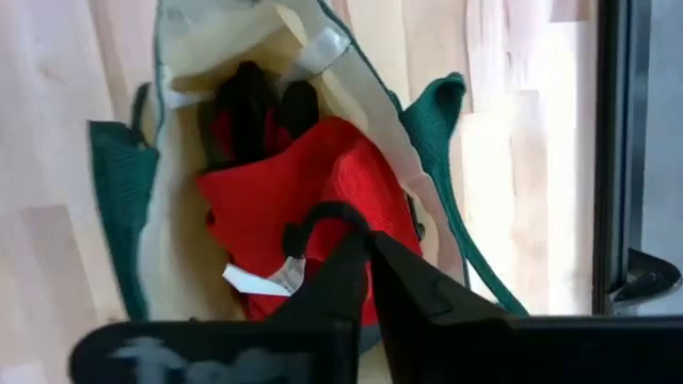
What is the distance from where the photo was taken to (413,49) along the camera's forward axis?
27.9cm

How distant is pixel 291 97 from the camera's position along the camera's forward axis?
0.17 metres

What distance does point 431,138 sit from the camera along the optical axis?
14.0 centimetres

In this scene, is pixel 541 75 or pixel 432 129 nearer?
pixel 432 129

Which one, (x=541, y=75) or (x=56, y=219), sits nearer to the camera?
(x=56, y=219)

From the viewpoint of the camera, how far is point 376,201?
0.460 ft

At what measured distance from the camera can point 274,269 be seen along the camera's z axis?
5.98 inches

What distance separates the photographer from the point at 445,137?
0.474 ft

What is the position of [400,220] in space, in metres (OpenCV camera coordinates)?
(0.025, 0.012, 0.144)

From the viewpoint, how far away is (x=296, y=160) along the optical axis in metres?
0.15

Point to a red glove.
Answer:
[310,203]

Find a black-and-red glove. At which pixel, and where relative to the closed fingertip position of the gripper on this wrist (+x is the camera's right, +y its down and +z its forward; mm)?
(256, 107), offset (-55, -63, 73)

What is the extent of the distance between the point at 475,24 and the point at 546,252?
0.22 m

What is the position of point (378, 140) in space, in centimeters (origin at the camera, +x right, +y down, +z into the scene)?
(1.6, -2.2, 14.9)

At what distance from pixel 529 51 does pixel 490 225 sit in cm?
15.7

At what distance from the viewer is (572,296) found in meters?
0.35

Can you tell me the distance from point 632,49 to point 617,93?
4.0 cm

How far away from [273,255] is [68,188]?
0.19m

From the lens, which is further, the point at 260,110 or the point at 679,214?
the point at 679,214
